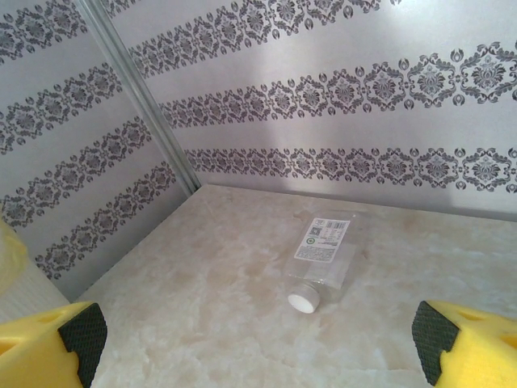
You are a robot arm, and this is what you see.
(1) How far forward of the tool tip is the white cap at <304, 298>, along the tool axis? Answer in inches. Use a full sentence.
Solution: Looking down the gripper's axis, the fingertips are behind the white cap at <304, 298> by 9.5in.
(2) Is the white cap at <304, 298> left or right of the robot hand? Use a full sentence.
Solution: With the gripper as reference, the white cap at <304, 298> sits to the right.
